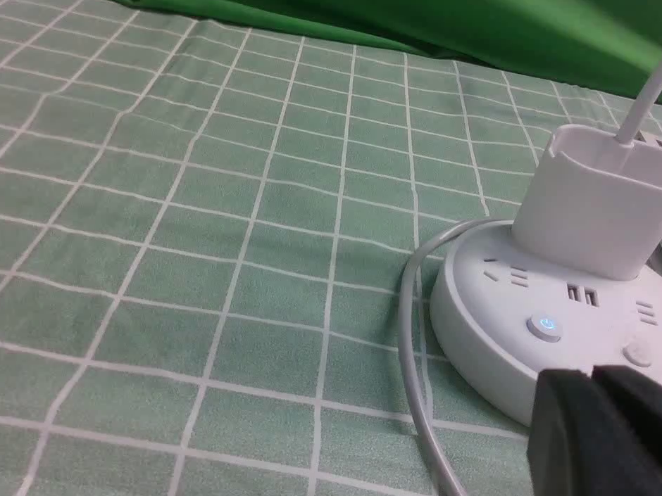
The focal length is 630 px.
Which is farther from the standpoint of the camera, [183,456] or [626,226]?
[626,226]

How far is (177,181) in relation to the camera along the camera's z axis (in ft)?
1.255

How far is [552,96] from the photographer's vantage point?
1.955ft

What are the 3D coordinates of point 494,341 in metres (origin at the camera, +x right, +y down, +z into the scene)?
(0.072, 0.041, 0.279)

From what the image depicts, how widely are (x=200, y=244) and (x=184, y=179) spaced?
0.063 meters

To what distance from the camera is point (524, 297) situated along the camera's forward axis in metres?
0.300

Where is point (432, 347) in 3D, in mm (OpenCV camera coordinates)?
(50, 49, 308)

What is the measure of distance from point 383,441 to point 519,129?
34.5 centimetres

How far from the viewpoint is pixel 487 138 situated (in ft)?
1.648

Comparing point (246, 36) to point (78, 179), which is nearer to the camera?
point (78, 179)

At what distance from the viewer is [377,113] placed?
50.3 cm

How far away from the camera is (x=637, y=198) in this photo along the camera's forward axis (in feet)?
0.973

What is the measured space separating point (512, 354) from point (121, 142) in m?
0.273

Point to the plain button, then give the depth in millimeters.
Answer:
(637,354), 280 millimeters

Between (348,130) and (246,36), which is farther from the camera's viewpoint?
(246,36)

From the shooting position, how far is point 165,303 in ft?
0.990

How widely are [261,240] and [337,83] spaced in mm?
231

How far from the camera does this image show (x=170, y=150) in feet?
1.339

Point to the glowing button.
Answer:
(544, 326)
